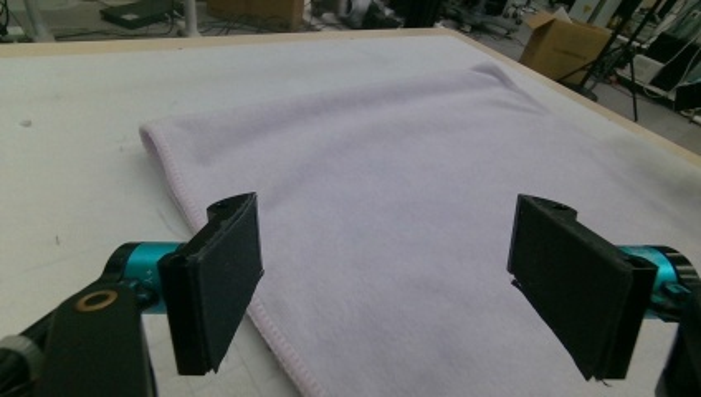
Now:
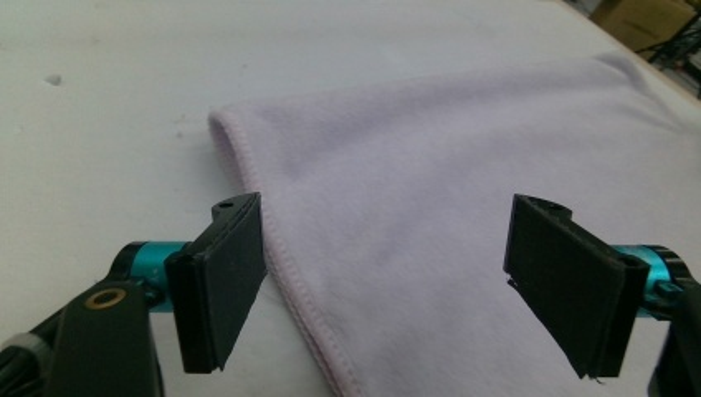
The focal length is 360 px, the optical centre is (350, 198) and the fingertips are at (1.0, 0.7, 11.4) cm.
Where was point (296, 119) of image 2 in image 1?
[206, 127]
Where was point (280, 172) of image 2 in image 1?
[194, 162]
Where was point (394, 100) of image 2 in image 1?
[287, 109]
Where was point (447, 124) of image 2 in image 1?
[335, 125]
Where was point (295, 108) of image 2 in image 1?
[204, 119]
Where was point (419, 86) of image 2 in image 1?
[309, 100]
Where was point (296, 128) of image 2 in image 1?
[206, 132]
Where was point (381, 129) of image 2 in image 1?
[277, 132]
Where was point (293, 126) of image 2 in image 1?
[204, 131]
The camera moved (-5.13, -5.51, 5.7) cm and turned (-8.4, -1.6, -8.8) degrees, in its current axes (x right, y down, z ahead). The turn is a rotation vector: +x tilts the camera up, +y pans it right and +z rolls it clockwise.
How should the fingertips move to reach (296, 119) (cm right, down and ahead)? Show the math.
In image 1: (206, 127)
Lens distortion: small
With the camera's turn undone = (206, 127) rotated by (8.4, 1.6, 8.8) degrees = (228, 50)
Shift in y = 50 - 119 = -69 px
Pixels from centre = 50 - 198 = -148 px
Depth = (focal length · move down - pixels from centre · move ahead) / shift = (360 · (-5.51) - (-148) · 5.7) / (-69) = (-1983.6 - (-843.6)) / (-69) = -1140 / (-69) = 16.5 cm
Right of the camera = (x - centre x) · depth / focal length = (296 - 350) · 16.5 / 360 = -2.5 cm
Down from the camera = (y - centre y) · depth / focal length = (119 - 198) · 16.5 / 360 = -3.6 cm
Offset = (right, down, depth) - fingertips = (-2.5, -3.6, 16.5) - (1.0, 0.7, 11.4) = (-3.5, -4.3, 5.1) cm
Between the fingers? no
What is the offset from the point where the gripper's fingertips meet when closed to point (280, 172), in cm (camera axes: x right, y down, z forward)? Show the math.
In image 1: (194, 162)
Lens distortion: small
With the camera's turn undone = (194, 162) rotated by (8.4, 1.6, 8.8) degrees = (213, 85)
Shift in y = 85 - 172 = -87 px
Pixels from centre = 85 - 198 = -113 px
Depth = (focal length · move down - pixels from centre · move ahead) / shift = (360 · (-5.51) - (-113) · 5.7) / (-87) = (-1983.6 - (-644.1)) / (-87) = -1339.5 / (-87) = 15.4 cm
Right of the camera = (x - centre x) · depth / focal length = (280 - 350) · 15.4 / 360 = -3.0 cm
Down from the camera = (y - centre y) · depth / focal length = (172 - 198) · 15.4 / 360 = -1.1 cm
Offset = (right, down, depth) - fingertips = (-3.0, -1.1, 15.4) - (1.0, 0.7, 11.4) = (-4.0, -1.8, 4.0) cm
Between the fingers? no
